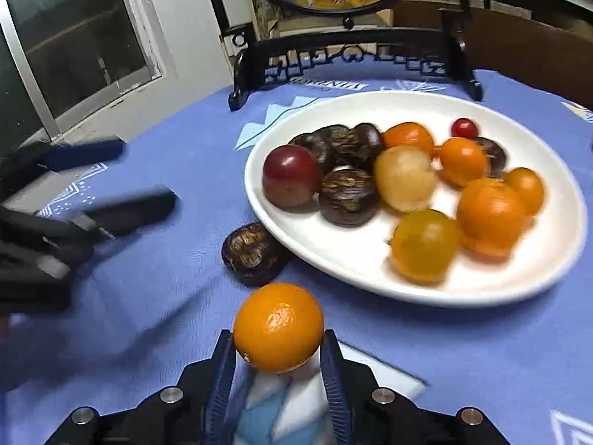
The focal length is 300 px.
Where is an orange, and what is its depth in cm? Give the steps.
Location: (278, 326)
Endpoints: (246, 360), (311, 295)
Size in pixels = √((311 − 246)² + (360 − 295)²) = 92 px
True size ≈ 3.6 cm
Depth = focal length × true size / size in pixels = 300 × 3.6 / 92 = 11.7 cm
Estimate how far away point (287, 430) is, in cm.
12.1
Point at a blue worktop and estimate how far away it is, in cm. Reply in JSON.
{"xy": [497, 370], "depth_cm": 11.2}
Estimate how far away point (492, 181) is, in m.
0.132
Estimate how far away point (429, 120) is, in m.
0.252
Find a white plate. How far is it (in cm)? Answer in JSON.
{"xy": [522, 291], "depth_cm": 10.1}
